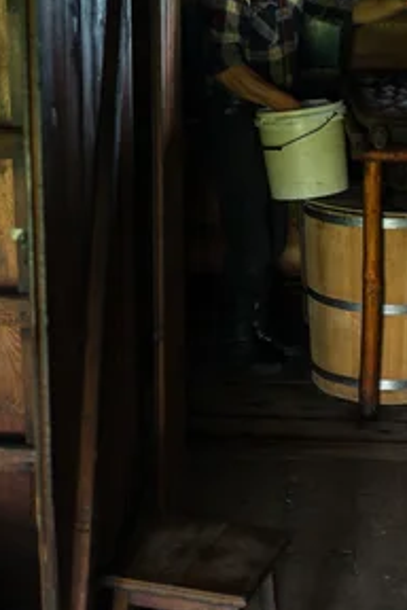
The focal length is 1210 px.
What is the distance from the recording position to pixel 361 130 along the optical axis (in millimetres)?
5974

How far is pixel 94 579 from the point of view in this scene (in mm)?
3353

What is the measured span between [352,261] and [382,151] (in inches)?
22.8

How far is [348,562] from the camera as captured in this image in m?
4.76

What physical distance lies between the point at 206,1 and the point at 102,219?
316 cm

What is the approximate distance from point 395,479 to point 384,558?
2.36 feet

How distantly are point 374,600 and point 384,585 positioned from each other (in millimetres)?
120

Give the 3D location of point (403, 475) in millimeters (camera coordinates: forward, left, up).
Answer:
(5484, -904, -769)

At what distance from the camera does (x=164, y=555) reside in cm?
353

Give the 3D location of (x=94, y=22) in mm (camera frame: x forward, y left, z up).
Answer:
(3357, 304, 787)

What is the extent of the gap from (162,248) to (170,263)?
0.74 ft

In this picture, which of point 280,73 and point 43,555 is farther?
point 280,73

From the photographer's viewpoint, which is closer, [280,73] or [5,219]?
[5,219]

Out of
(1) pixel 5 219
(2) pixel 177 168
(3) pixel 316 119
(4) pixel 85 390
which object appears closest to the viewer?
(4) pixel 85 390

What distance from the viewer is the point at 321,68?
24.5ft

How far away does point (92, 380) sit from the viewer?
319 centimetres

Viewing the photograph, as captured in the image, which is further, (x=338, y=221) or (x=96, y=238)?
(x=338, y=221)

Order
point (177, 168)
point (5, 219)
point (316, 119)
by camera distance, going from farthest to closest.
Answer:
1. point (316, 119)
2. point (177, 168)
3. point (5, 219)

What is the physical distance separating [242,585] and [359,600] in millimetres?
1258

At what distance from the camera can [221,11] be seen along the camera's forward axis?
607cm

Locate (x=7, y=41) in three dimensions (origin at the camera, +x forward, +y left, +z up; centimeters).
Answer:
(364, 59, 79)

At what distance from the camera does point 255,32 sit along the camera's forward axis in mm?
6392

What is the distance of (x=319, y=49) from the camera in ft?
24.3
